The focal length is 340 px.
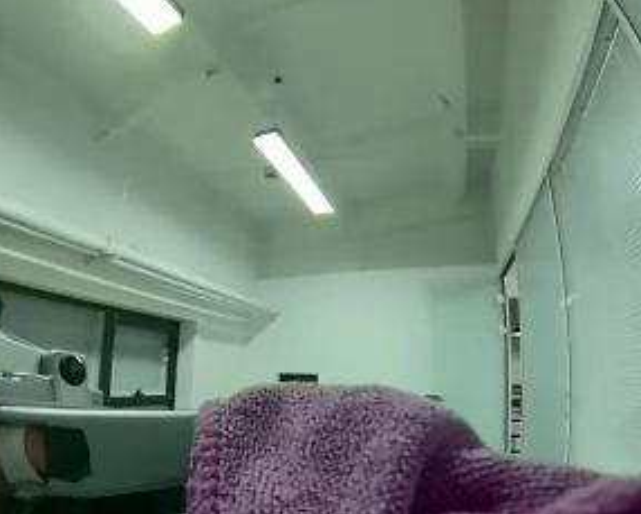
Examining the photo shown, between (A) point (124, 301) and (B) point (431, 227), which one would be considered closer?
(A) point (124, 301)

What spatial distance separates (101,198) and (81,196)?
0.191 m

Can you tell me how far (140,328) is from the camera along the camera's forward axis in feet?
11.007

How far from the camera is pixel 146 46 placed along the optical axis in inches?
84.70

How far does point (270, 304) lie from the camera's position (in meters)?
4.453

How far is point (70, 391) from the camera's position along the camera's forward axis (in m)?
0.156

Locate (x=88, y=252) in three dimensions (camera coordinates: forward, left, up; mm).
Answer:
(2209, 1670, 85)

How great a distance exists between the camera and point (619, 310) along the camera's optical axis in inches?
37.90

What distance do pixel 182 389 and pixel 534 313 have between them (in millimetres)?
3612

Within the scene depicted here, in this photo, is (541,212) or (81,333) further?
(81,333)

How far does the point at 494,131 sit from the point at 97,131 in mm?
3505

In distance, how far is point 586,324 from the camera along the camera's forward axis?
1261 millimetres

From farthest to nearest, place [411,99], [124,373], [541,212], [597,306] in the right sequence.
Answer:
1. [124,373]
2. [411,99]
3. [541,212]
4. [597,306]

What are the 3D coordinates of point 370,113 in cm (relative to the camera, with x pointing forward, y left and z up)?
(290.6, -42.8, 125.8)

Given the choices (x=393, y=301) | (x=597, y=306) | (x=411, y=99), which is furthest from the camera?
(x=393, y=301)

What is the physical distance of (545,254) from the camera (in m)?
1.872

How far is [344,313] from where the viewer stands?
402.2cm

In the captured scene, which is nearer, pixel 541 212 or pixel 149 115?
pixel 541 212

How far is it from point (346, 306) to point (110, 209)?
2.699 metres

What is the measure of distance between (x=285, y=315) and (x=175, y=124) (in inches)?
100.12

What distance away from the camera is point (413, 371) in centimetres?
349.6

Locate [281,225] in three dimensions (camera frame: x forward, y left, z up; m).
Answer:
(4.755, 0.546, 0.443)

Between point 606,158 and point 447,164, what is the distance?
7.974ft
